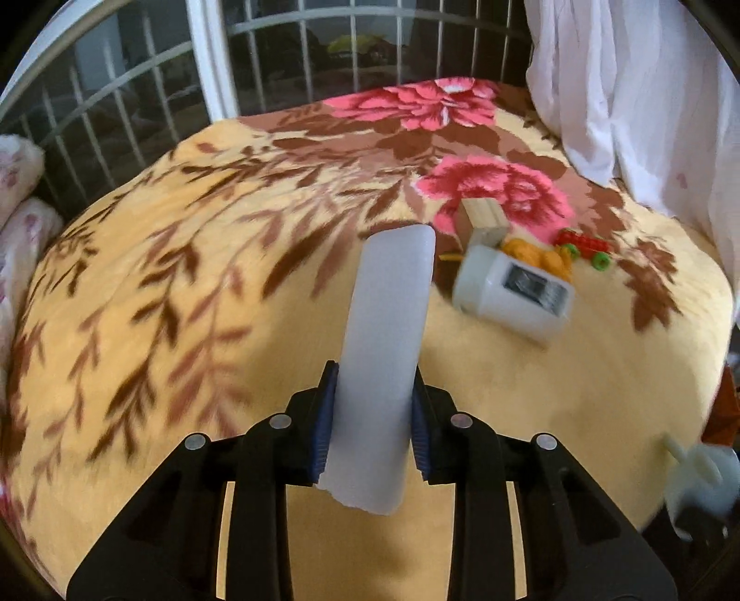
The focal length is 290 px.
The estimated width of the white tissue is 2.9 cm.
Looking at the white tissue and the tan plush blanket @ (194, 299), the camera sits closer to the white tissue.
